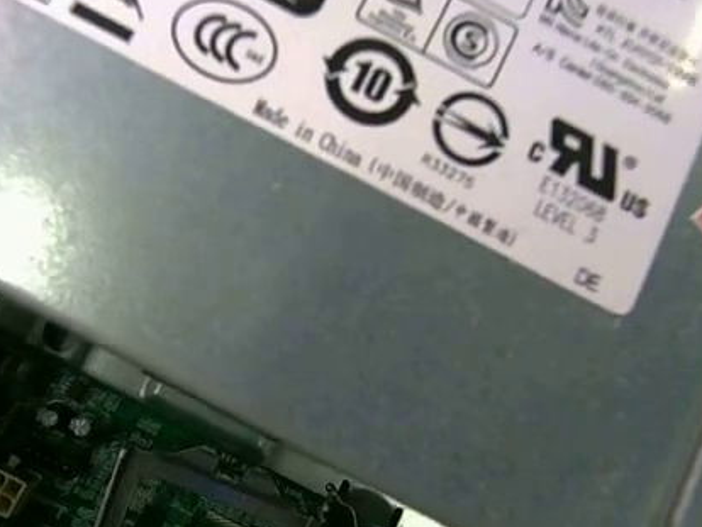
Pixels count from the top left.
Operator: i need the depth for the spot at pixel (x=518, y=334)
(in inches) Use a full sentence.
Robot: The spot at pixel (x=518, y=334) sits 1.9 inches from the camera.
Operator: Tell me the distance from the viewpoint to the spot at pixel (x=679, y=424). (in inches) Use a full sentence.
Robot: In camera coordinates, the spot at pixel (x=679, y=424) has a depth of 2.0 inches.
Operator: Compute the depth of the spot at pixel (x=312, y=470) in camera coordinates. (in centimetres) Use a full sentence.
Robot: The z-distance from the camera to the spot at pixel (x=312, y=470) is 17.9 centimetres.
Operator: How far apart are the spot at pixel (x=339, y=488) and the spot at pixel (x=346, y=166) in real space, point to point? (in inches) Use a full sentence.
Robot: Going straight from the spot at pixel (x=339, y=488) to the spot at pixel (x=346, y=166) covers 5.8 inches.
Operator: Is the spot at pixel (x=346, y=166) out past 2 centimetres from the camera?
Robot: Yep
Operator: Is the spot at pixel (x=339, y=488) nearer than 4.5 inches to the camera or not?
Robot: Nope
